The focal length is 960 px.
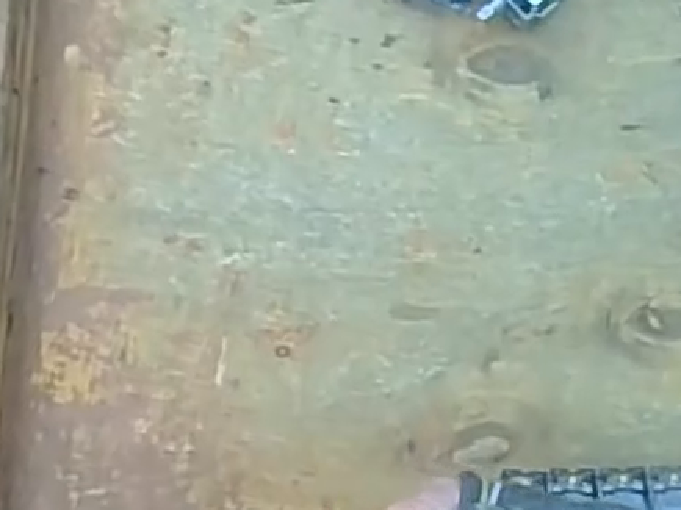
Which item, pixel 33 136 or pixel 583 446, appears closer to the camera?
pixel 583 446

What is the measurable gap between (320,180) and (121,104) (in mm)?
110

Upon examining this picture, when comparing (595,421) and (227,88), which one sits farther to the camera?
(227,88)

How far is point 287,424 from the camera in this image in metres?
0.47

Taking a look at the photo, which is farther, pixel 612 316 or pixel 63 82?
pixel 63 82

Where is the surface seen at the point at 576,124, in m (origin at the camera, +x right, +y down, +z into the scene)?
(0.122, -0.067, 0.485)

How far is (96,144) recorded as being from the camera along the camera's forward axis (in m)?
0.51

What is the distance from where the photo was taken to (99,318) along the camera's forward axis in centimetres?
49.5

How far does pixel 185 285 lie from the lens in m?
0.49

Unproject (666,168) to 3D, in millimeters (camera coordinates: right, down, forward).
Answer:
(165, -44, 474)

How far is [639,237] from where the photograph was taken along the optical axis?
470mm

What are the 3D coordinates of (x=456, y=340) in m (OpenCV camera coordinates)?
(0.058, 0.042, 0.474)

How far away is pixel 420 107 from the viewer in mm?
498

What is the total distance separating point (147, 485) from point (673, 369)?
0.855ft

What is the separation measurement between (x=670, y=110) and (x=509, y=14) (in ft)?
0.32

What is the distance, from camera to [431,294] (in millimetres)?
480

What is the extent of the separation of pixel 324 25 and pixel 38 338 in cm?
21.4

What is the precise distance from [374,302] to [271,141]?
0.326ft

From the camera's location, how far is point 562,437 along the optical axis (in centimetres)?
45.8

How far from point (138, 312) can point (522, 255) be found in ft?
0.63

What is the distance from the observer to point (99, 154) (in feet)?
1.68
